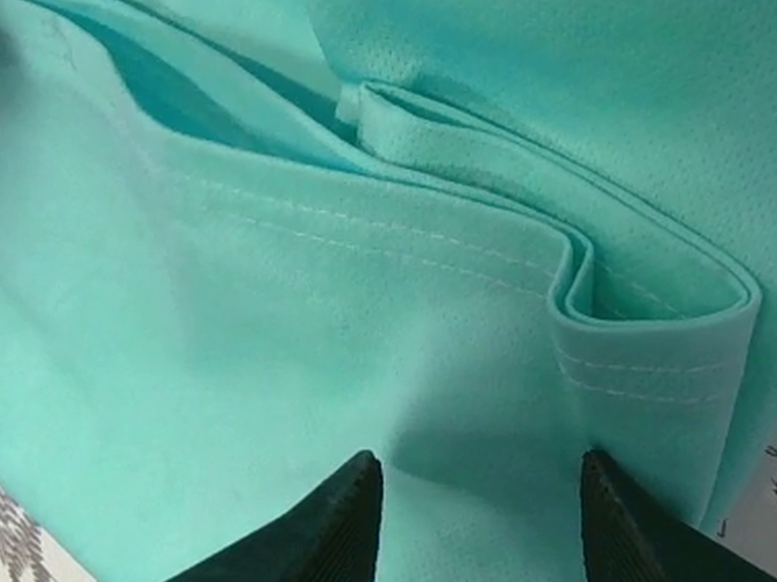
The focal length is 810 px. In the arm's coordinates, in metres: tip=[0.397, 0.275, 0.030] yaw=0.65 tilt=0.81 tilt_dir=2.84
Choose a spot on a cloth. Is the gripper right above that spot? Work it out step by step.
Cloth: at (429, 164)
Where the gripper would land: (489, 462)
Offset right in the image ≈ -0.010 m
Offset up in the image ≈ 0.054 m
Image right, in the arm's axes = (cos(yaw), sin(yaw)) = (cos(0.65), sin(0.65)) = (0.796, 0.605)
Image up, in the arm's axes = (-sin(yaw), cos(yaw)) = (-0.605, 0.796)
Move = offset right × image right + offset up × image up = -0.010 × (0.796, 0.605) + 0.054 × (-0.605, 0.796) = (-0.041, 0.037) m
New position = tip + move = (0.397, 0.275) + (-0.041, 0.037) = (0.356, 0.312) m
Distance to move = √((-0.041)² + 0.037²) = 0.055 m
Lined up (within 0.02 m)? 0.055 ≥ 0.02, so no
